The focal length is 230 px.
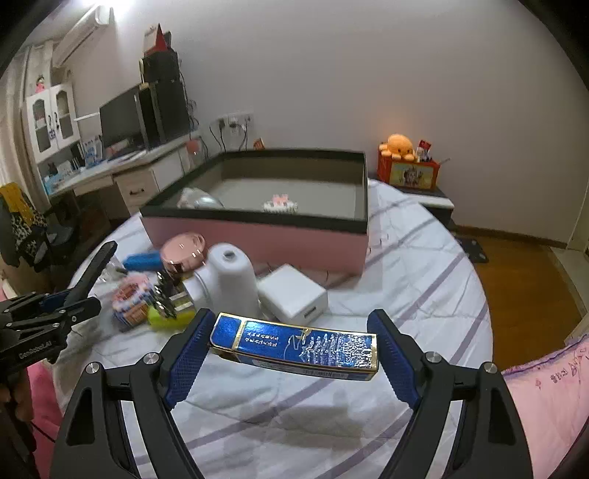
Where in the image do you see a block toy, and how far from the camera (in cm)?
(131,299), 17.0 cm

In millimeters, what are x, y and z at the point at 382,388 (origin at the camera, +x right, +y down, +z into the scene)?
(60, 89, 120)

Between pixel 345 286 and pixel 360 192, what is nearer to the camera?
pixel 345 286

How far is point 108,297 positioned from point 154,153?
0.935 meters

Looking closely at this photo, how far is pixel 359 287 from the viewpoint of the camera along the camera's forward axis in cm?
19.4

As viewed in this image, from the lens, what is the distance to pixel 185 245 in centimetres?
18.5

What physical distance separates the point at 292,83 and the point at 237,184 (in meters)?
0.991

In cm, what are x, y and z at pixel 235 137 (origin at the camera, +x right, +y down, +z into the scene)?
(-33.2, -69.1, 121.5)

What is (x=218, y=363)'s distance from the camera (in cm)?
14.5

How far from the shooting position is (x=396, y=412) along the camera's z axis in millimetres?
105

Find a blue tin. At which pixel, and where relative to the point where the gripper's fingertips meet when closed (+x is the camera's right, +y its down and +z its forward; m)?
[295, 345], offset (0.001, 0.002, -0.039)

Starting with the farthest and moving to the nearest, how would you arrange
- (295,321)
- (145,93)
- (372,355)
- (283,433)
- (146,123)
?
(146,123) → (145,93) → (295,321) → (283,433) → (372,355)

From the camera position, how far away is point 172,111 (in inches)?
37.56

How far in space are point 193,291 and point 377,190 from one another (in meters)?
0.317

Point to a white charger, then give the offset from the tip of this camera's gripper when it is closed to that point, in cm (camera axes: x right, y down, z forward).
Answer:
(293,293), offset (0.1, -0.5, 4.2)

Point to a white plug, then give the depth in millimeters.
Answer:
[228, 280], 153 millimeters

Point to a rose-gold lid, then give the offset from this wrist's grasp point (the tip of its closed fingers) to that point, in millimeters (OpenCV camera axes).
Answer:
(183, 251), offset (-92, -37, 50)

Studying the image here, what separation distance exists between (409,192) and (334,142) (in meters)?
0.511

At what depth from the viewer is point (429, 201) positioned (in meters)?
0.947

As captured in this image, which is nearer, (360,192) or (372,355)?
(372,355)

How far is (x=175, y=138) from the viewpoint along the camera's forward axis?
1.033 m

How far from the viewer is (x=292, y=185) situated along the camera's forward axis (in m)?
0.369
